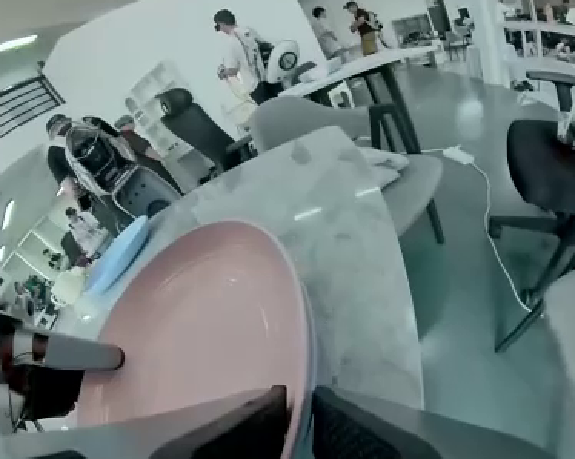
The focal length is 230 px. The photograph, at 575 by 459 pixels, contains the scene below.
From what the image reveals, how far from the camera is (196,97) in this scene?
3.251m

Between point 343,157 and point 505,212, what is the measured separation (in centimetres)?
114.3

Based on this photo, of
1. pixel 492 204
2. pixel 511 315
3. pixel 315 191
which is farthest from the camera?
pixel 492 204

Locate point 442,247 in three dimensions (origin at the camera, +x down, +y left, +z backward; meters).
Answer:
(0.062, -0.702, -0.933)

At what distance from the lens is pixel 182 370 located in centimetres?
14.3

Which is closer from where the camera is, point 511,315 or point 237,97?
point 511,315

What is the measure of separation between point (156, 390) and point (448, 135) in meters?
2.227

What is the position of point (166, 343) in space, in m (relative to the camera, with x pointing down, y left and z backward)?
(0.090, 0.101, -0.164)

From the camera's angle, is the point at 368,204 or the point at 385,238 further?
the point at 368,204

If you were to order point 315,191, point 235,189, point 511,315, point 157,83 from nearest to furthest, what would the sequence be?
point 315,191
point 235,189
point 511,315
point 157,83

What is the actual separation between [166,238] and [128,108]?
162.84 inches

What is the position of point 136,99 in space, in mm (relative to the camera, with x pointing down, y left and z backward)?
(-2113, 2333, -3176)

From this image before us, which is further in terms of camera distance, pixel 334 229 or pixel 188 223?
pixel 188 223

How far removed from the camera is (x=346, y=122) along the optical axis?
857mm

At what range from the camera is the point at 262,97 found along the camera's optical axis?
229.1 cm

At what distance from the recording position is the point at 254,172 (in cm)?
44.8

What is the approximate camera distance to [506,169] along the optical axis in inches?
42.79

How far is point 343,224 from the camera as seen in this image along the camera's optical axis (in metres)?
0.214

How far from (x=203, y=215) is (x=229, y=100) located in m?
3.328

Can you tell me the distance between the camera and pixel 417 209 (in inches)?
23.38

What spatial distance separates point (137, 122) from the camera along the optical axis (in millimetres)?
3393

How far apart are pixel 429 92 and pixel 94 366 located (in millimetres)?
3580

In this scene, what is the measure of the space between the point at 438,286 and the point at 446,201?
561 millimetres
